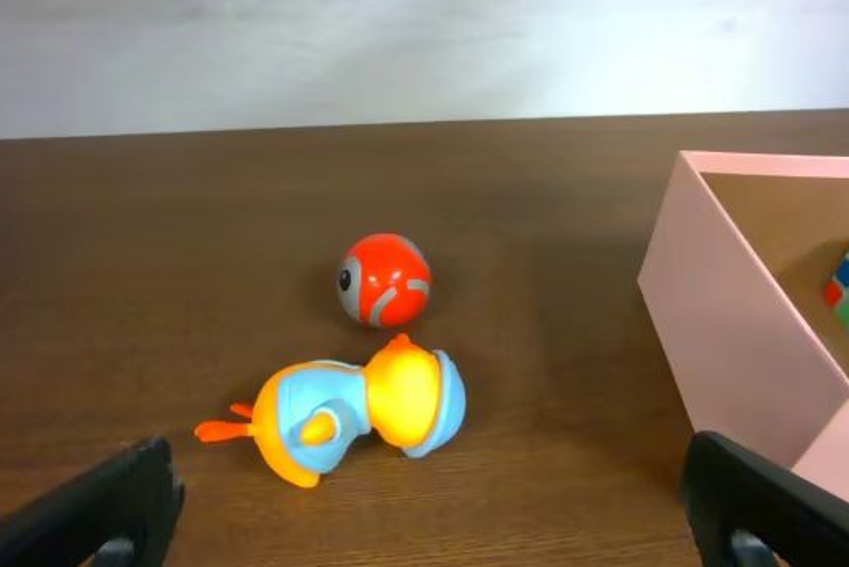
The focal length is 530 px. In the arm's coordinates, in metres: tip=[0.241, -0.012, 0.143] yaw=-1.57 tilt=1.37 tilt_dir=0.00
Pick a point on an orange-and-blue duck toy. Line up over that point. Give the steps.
Orange-and-blue duck toy: pixel (327, 399)
Going straight down, the gripper lands: below the picture
Offset right in the picture: about -0.048 m
Offset up in the picture: about 0.099 m
Picture right, in the arm's axes = (cos(yaw), sin(yaw)) = (cos(-1.57), sin(-1.57)) = (0.001, -1.000)
Picture up, in the arm's axes = (-sin(yaw), cos(yaw)) = (1.000, 0.001)
Move = offset right * picture right + offset up * picture up = -0.048 * (0.001, -1.000) + 0.099 * (1.000, 0.001) = (0.099, 0.048) m
Goal = tip + move = (0.241, -0.012) + (0.099, 0.048) = (0.340, 0.036) m
Distance to move = sqrt(0.099^2 + 0.048^2) = 0.110 m
Lined up before moving (within 0.02 m)? 0.110 >= 0.02, so no
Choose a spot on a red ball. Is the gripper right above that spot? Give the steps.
Red ball: pixel (386, 272)
Going straight down, the gripper lands: below the picture
Offset right in the picture: about -0.029 m
Offset up in the picture: about 0.192 m
Picture right, in the arm's axes = (cos(yaw), sin(yaw)) = (cos(-1.57), sin(-1.57)) = (0.001, -1.000)
Picture up, in the arm's axes = (-sin(yaw), cos(yaw)) = (1.000, 0.001)
Move = offset right * picture right + offset up * picture up = -0.029 * (0.001, -1.000) + 0.192 * (1.000, 0.001) = (0.192, 0.029) m
Goal = tip + move = (0.241, -0.012) + (0.192, 0.029) = (0.433, 0.017) m
Distance to move = sqrt(0.192^2 + 0.029^2) = 0.194 m
Lined up (within 0.02 m)? 0.194 >= 0.02, so no
